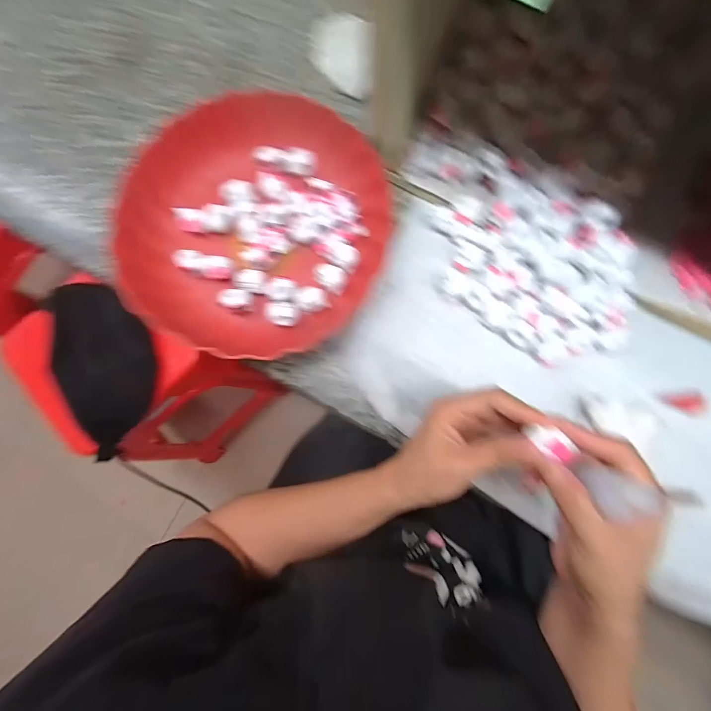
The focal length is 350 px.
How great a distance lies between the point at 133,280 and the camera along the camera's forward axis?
316mm

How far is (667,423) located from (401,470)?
0.811 ft

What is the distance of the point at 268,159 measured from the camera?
13.62 inches

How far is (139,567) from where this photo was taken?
26.9 cm

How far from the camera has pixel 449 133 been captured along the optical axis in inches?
12.47

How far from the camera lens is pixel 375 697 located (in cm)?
19.2

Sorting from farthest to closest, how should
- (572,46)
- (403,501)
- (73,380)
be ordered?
1. (73,380)
2. (572,46)
3. (403,501)

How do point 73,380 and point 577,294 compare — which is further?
point 73,380

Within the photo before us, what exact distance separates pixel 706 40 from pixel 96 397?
89.9cm

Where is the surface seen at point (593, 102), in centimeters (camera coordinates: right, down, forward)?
(20.0, -21.3, 29.8)

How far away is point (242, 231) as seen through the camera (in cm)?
33.6

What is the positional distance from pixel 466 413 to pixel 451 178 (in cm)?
21.9

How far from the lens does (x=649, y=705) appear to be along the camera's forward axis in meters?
1.17

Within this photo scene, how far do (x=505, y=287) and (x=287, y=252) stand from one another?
0.667 feet

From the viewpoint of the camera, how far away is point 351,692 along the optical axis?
0.622 ft

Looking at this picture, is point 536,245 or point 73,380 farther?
point 73,380

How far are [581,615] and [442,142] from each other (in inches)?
14.99

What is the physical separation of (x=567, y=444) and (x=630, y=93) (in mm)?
307

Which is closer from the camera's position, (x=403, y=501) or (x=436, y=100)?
(x=403, y=501)

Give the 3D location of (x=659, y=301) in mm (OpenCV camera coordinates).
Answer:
(264, -47, 308)

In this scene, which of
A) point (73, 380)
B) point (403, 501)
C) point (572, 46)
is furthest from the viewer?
point (73, 380)

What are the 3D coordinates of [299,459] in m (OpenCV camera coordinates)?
(-0.078, 0.143, 0.490)

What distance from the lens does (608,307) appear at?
30.2 cm
